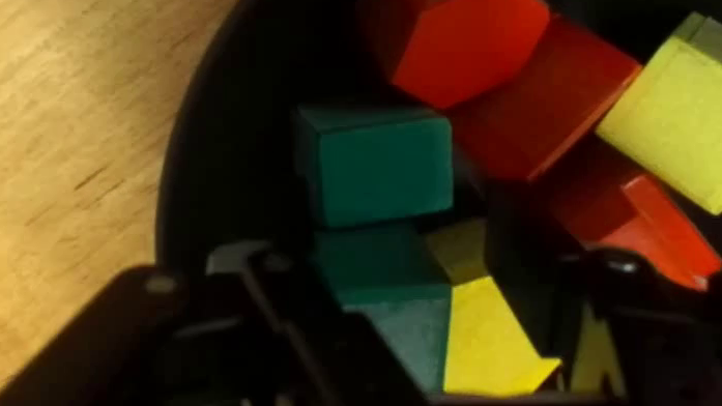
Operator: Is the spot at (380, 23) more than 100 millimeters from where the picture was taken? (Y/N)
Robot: Y
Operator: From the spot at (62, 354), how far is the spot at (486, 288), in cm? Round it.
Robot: 12 centimeters
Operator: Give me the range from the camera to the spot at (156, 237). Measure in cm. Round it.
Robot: 15 centimeters
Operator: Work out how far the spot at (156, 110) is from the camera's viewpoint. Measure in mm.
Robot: 205 millimeters
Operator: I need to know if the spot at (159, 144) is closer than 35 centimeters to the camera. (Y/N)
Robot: Y
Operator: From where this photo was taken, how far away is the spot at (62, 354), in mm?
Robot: 98 millimeters
